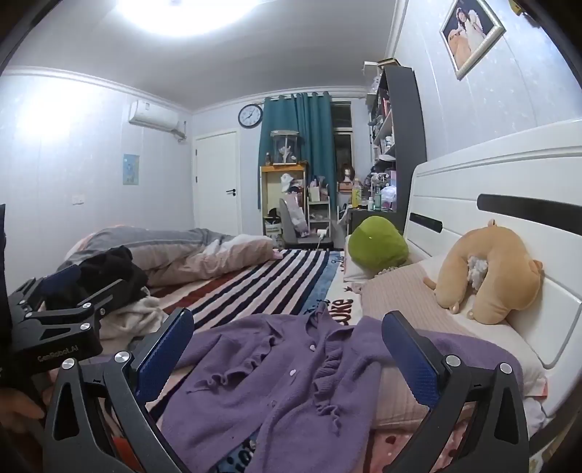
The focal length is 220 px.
<question>Which one is closer to the lens, pixel [216, 246] or pixel [284, 136], in this image?</question>
<answer>pixel [216, 246]</answer>
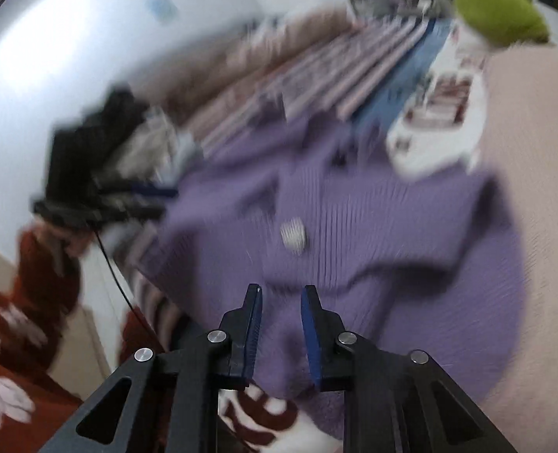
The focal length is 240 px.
<question>Which one is closer to the lens, pixel [242, 329] or pixel [309, 50], in this image?</question>
<answer>pixel [242, 329]</answer>
